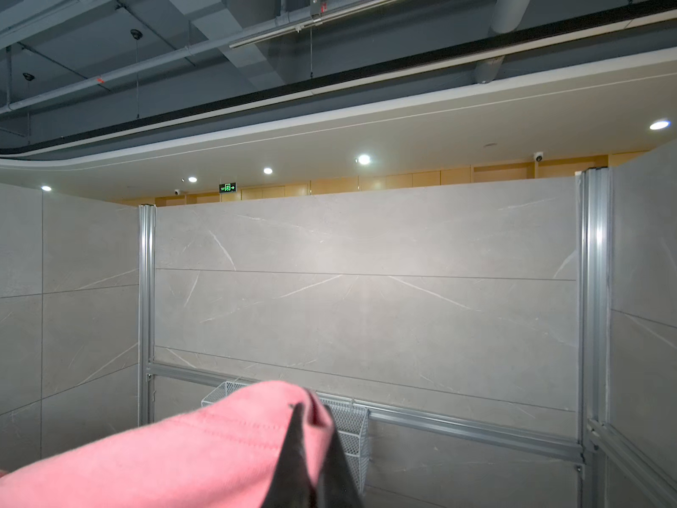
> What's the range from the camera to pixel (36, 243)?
65.9 cm
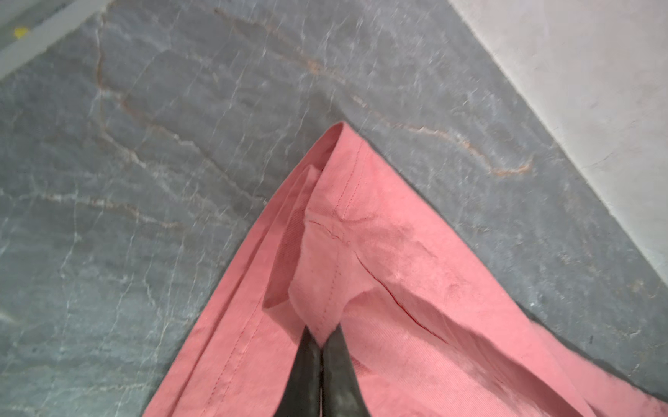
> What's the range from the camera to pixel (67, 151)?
11.7 cm
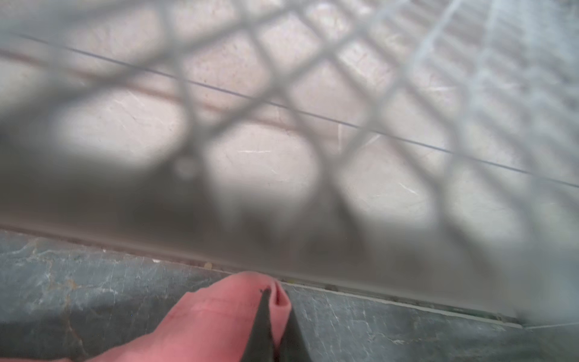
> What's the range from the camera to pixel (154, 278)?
25.3 cm
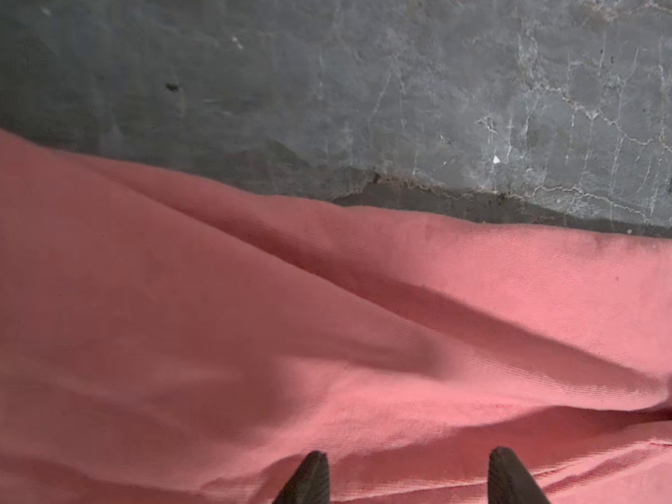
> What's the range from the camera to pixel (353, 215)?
11.1 cm
